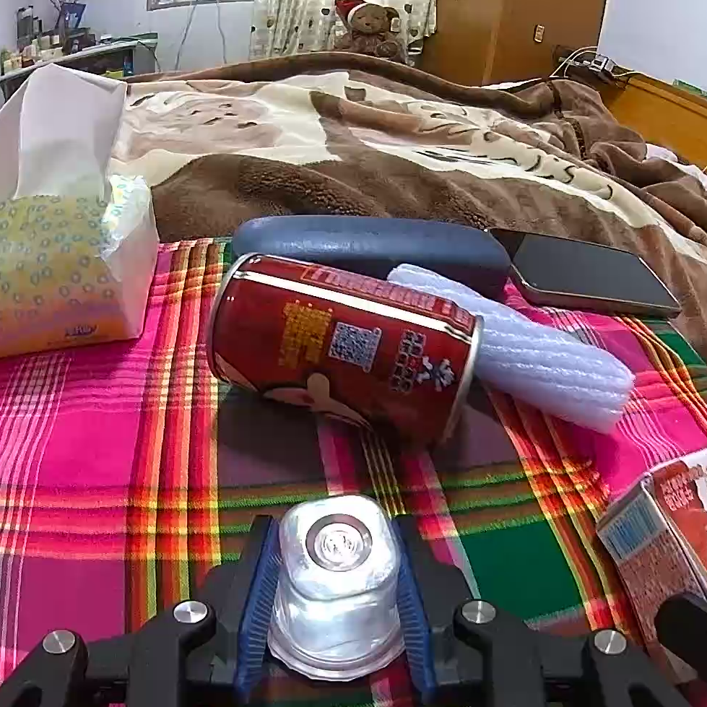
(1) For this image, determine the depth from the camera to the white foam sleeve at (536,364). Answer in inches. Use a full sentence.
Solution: From where the picture was taken, the white foam sleeve at (536,364) is about 6.2in away.
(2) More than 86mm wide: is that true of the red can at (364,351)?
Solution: No.
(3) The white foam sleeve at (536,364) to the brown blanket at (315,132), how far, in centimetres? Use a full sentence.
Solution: The white foam sleeve at (536,364) and the brown blanket at (315,132) are 62.8cm apart.
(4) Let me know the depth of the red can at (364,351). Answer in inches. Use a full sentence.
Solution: The estimated depth of the red can at (364,351) from the camera is 5.0in.
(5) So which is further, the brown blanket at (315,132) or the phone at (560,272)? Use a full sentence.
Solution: Between the phone at (560,272) and the brown blanket at (315,132), the one that lies farther from the camera is the brown blanket.
